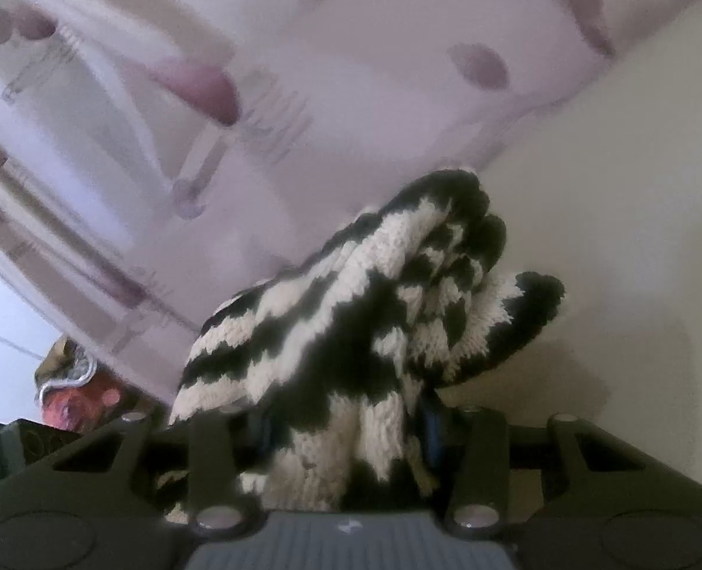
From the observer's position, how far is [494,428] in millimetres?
83

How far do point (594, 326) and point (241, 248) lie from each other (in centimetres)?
68.5

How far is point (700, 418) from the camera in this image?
0.418 feet

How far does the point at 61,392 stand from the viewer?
107.0 centimetres

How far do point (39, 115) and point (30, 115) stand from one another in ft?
0.087

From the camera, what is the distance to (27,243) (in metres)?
1.060

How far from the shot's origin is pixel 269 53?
0.512m

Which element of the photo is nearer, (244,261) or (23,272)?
(244,261)

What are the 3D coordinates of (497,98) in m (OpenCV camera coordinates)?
(0.181, -0.229, 0.484)

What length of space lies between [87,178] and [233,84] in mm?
415

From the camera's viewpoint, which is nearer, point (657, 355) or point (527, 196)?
point (657, 355)

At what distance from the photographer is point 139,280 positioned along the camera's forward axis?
89.0 cm

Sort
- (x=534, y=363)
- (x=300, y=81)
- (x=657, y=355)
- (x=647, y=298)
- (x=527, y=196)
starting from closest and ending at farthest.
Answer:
(x=657, y=355), (x=647, y=298), (x=534, y=363), (x=527, y=196), (x=300, y=81)

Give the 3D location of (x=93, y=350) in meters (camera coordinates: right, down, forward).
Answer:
(-0.730, 0.187, 1.085)

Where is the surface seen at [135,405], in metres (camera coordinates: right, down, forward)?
(-0.612, 0.347, 1.113)

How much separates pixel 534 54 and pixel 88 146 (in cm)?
79.7

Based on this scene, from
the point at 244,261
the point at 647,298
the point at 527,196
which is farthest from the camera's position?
the point at 244,261

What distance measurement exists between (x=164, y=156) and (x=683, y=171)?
75.7 centimetres

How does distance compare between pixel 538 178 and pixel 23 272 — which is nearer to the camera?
pixel 538 178

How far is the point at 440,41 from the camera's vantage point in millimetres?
456

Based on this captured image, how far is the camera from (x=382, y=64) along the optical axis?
1.631 ft

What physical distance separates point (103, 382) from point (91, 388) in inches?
1.89

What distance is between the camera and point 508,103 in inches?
19.08
